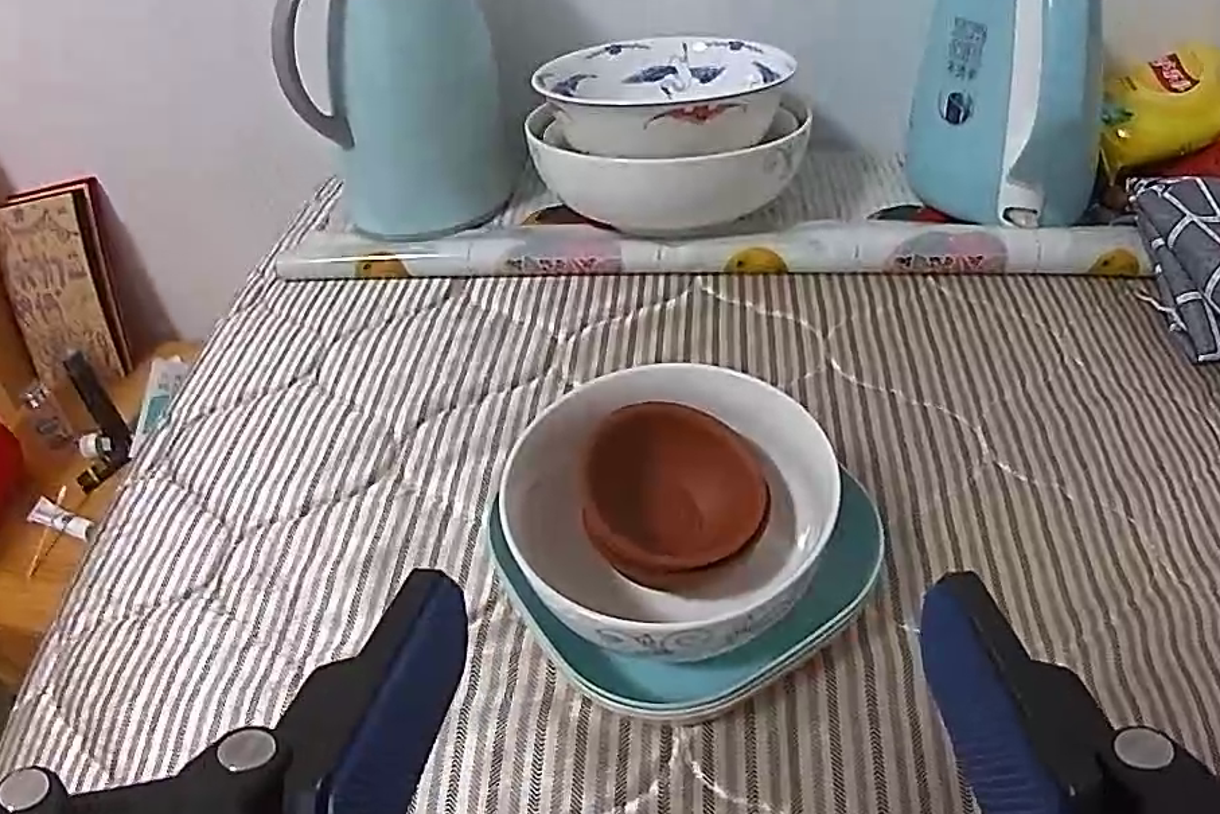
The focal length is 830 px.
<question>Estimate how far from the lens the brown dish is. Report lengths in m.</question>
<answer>0.318</answer>
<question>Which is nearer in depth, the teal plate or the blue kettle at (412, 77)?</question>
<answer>teal plate</answer>
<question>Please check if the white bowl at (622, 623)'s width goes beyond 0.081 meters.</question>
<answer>yep</answer>
